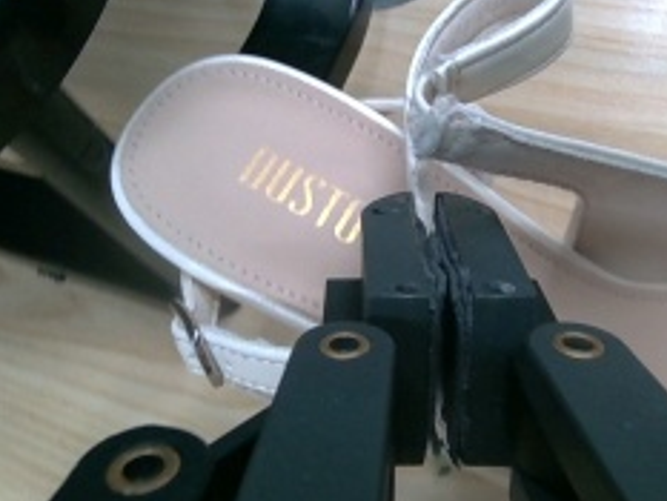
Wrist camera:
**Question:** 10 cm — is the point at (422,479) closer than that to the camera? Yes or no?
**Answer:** no

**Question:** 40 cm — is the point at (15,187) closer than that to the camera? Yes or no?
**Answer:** yes

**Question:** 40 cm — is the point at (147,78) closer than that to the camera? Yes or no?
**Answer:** yes

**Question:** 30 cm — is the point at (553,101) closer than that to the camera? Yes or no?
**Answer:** yes

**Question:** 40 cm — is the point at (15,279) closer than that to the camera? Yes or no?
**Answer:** yes

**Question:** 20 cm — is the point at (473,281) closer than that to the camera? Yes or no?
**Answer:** yes

